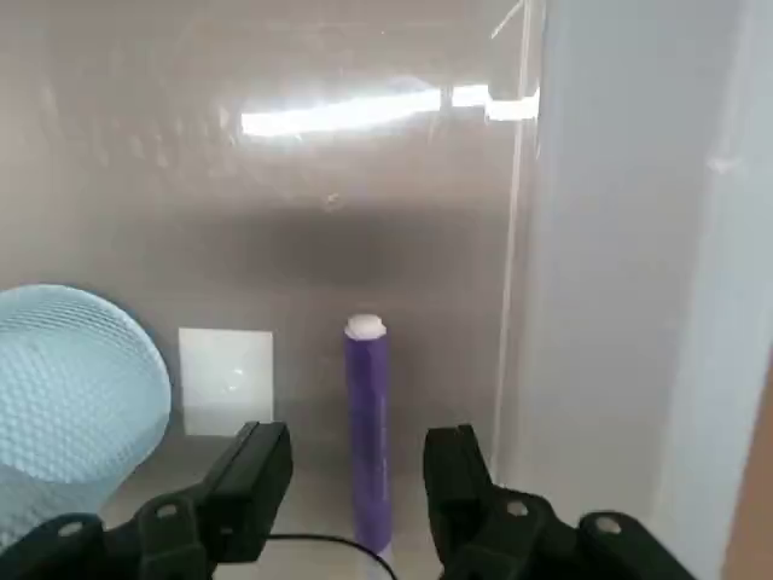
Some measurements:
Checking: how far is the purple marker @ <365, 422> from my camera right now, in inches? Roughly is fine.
About 7in.

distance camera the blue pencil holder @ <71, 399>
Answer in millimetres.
The camera is 129mm from the blue pencil holder @ <71, 399>.

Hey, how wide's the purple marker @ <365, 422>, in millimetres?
It measures about 15mm.

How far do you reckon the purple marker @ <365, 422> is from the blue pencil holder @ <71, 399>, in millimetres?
Close to 98mm.

